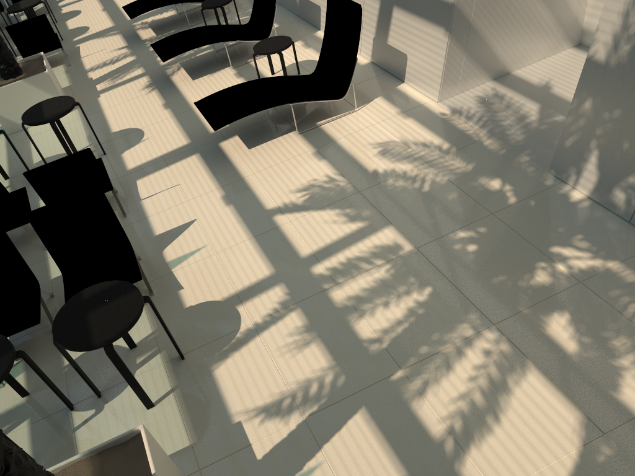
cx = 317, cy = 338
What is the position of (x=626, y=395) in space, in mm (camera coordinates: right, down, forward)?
(2057, 381, 3605)

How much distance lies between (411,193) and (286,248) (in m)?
1.41

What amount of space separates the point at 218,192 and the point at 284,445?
138 inches

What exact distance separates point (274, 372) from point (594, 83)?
3650 millimetres

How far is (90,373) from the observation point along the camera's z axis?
4.64 m

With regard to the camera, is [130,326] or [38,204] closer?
[130,326]

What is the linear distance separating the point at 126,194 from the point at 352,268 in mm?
3265

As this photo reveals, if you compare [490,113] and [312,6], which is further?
[312,6]

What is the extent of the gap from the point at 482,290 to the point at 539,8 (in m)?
4.17

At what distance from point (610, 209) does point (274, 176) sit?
3.46 m

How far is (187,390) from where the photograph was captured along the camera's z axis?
4322 mm

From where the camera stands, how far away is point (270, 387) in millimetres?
4195

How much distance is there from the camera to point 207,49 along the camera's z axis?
924 centimetres

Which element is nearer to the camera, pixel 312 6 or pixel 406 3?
pixel 406 3

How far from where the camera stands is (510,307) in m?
4.28

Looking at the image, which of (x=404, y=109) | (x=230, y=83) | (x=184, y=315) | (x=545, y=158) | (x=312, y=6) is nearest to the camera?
(x=184, y=315)

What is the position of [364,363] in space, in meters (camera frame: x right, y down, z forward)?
(0.37, 0.19, 4.18)

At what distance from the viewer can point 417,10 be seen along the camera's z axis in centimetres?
648

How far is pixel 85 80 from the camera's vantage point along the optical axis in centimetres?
933

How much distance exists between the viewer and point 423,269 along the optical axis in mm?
4740

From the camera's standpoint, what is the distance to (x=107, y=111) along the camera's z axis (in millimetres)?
8272

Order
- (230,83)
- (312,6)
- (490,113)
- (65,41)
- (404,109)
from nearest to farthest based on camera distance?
(490,113) < (404,109) < (230,83) < (312,6) < (65,41)

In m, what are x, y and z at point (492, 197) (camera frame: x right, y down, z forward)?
(1.69, -1.37, 5.23)
